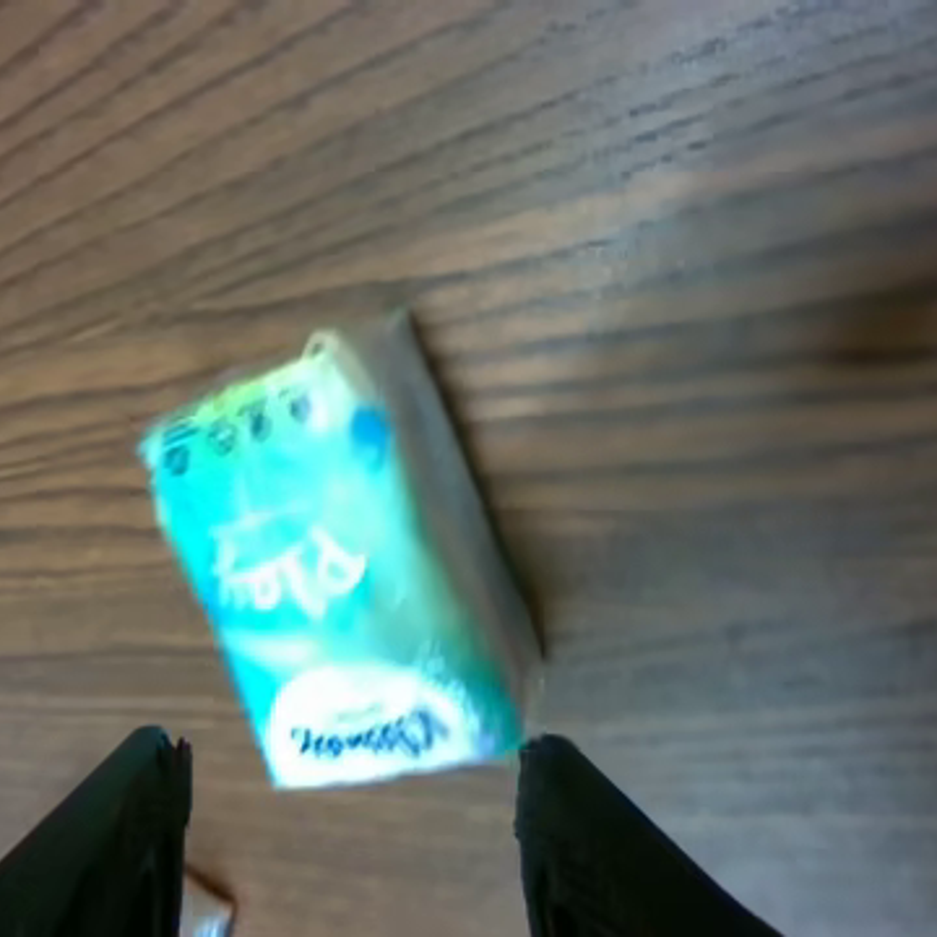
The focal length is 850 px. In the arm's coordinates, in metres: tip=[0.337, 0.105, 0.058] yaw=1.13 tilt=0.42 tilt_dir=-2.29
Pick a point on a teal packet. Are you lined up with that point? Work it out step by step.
Teal packet: pixel (318, 511)
Where the gripper would land: (473, 621)
Error right in the image ≈ -0.023 m
Error up in the image ≈ 0.017 m
Image right, in the arm's axes = (cos(yaw), sin(yaw)) = (cos(1.13), sin(1.13)) = (0.427, 0.904)
Image up, in the arm's axes = (-sin(yaw), cos(yaw)) = (-0.904, 0.427)
Move = error right × image right + error up × image up = -0.023 × (0.427, 0.904) + 0.017 × (-0.904, 0.427) = (-0.025, -0.014) m
New position = tip + move = (0.337, 0.105) + (-0.025, -0.014) = (0.312, 0.091) m
Distance to move = √((-0.025)² + (-0.014)²) = 0.029 m
Lined up (within 0.02 m)? 0.029 ≥ 0.02, so no
